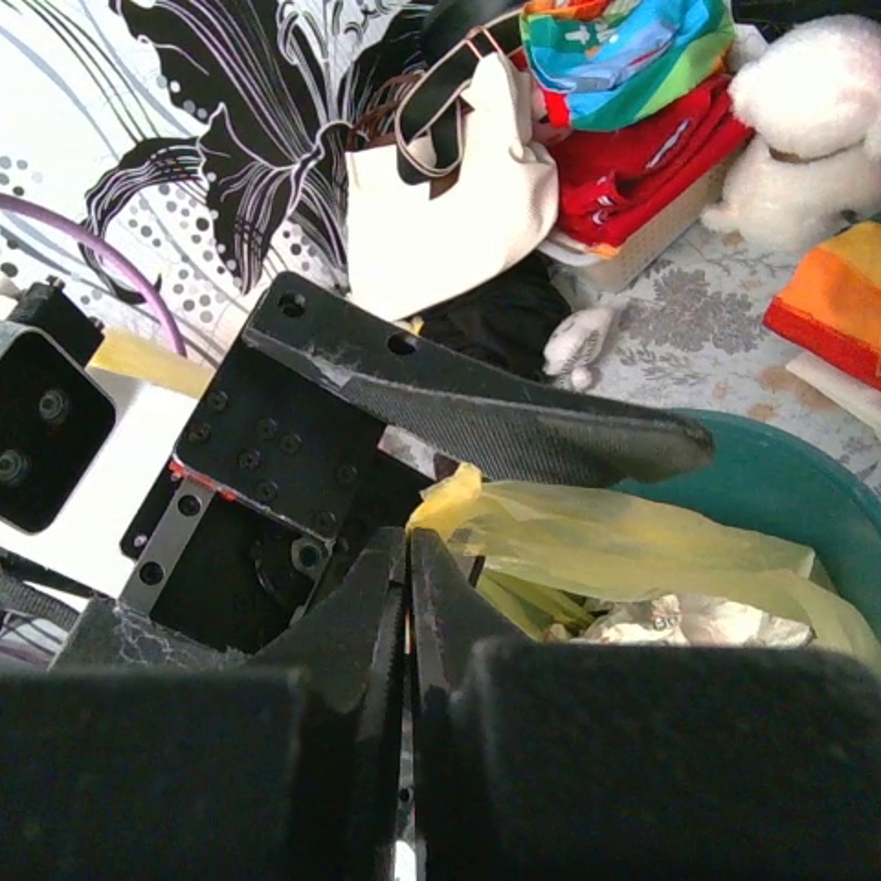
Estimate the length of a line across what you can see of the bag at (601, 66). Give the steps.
True size: about 19.4 cm
Endpoints: (529, 66), (720, 66)
Size in pixels = 720 - 529 = 191 px
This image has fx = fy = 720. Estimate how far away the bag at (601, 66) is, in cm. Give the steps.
Depth = focal length * true size / size in pixels = 720 * 19.4 / 191 = 73.1 cm
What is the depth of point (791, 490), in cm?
38.2
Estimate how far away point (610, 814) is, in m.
0.030
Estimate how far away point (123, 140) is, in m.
0.713
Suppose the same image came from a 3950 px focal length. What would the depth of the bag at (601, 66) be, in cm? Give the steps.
Depth = focal length * true size / size in pixels = 3950 * 19.4 / 191 = 401.2 cm
